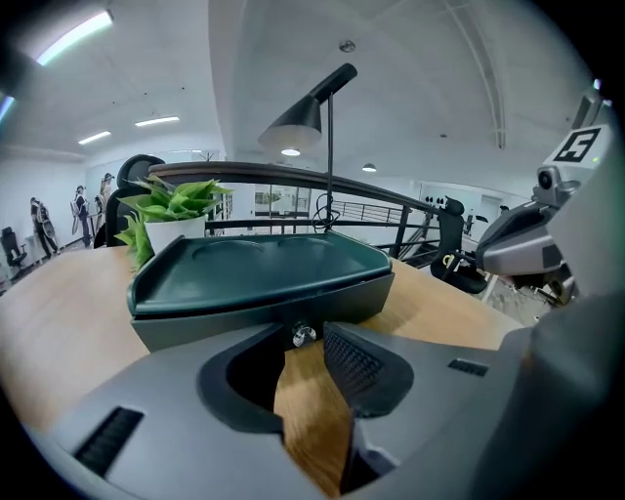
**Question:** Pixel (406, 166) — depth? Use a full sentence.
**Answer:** The distance from the camera to pixel (406, 166) is 476.8cm.

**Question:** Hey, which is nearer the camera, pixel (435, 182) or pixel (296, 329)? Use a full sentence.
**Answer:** For pixel (435, 182) versus pixel (296, 329), closer to the camera is pixel (296, 329).

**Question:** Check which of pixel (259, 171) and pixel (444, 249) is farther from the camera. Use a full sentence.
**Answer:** Measured from the camera, the farther of pixel (259, 171) and pixel (444, 249) is pixel (444, 249).

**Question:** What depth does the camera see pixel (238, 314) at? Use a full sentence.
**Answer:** In camera coordinates, pixel (238, 314) has a depth of 8.8cm.

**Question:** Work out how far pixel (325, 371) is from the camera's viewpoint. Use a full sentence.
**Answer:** The distance between the lens and pixel (325, 371) is 10.7cm.

